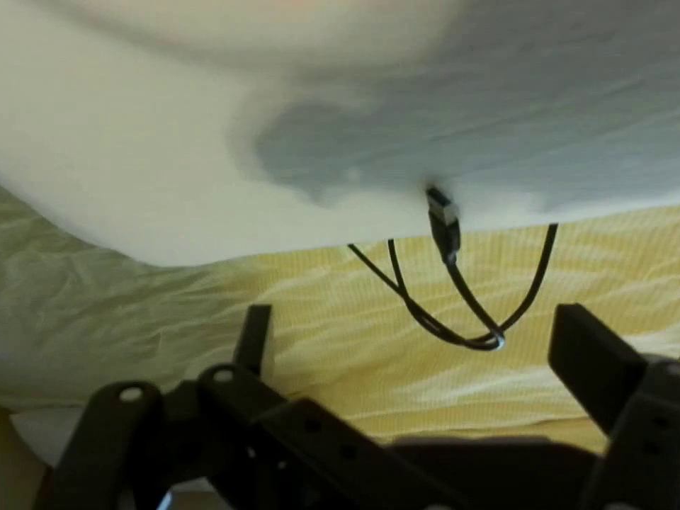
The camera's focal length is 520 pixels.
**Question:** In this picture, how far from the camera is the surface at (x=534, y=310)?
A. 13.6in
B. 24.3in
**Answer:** B

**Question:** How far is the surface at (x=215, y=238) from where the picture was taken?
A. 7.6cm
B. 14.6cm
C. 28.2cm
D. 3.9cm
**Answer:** C

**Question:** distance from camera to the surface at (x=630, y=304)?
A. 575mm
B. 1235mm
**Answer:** A

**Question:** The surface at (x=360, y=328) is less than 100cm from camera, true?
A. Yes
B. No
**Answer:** A

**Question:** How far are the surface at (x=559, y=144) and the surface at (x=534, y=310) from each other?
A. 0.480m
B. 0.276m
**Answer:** A

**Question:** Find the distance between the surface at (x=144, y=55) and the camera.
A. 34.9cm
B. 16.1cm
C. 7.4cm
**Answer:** B

